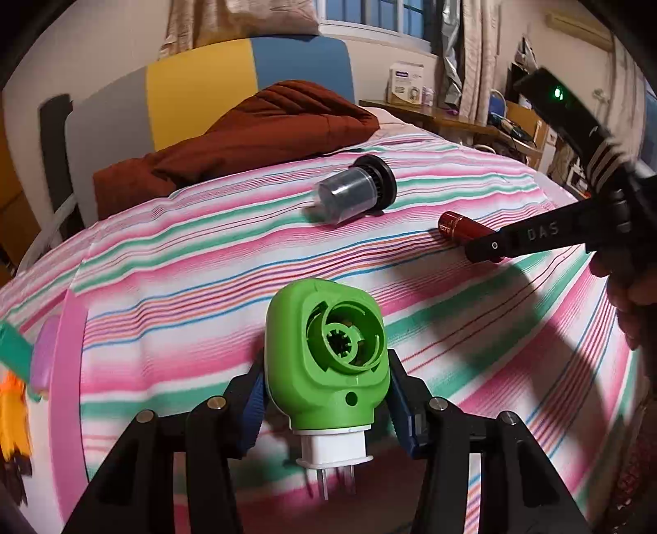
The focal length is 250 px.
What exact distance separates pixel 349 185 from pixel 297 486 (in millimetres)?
213

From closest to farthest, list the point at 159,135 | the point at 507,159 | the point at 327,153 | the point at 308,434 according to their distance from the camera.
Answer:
the point at 308,434
the point at 327,153
the point at 507,159
the point at 159,135

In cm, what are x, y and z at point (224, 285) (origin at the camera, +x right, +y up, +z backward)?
(-7.2, 0.1, -16.9)

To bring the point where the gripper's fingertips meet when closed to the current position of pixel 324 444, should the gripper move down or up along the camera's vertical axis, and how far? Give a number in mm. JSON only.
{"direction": "down", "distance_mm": 19}

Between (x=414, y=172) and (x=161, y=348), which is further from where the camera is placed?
(x=414, y=172)

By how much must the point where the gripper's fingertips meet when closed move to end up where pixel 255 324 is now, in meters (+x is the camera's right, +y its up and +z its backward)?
(-0.043, 0.013, -0.017)

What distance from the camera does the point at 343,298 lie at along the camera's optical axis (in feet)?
0.316

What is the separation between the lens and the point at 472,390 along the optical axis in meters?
0.115

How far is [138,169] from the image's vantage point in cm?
28.1

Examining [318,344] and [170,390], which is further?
[170,390]

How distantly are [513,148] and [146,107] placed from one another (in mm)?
2023

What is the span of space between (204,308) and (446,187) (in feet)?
1.062

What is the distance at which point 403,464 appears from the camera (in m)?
0.091

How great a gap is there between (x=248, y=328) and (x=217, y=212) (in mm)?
160

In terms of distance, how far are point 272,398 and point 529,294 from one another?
0.212 meters

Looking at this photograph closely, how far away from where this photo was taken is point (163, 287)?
6.70 inches

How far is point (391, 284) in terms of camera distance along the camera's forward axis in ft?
0.567

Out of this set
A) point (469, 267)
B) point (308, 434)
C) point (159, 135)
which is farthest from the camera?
point (159, 135)

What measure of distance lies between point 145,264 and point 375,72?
1.390m

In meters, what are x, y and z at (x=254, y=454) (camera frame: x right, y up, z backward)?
(-0.033, -0.077, -0.095)

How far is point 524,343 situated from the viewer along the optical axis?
0.132m

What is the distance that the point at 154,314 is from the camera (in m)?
0.153

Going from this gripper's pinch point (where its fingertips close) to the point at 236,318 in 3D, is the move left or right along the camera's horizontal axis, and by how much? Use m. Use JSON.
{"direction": "left", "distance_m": 0.056}

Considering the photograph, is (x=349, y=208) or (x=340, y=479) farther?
(x=349, y=208)

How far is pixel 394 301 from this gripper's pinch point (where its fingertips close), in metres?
0.060

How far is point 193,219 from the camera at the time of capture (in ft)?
0.776

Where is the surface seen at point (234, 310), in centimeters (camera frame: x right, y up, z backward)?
(-5.9, -1.5, -15.4)
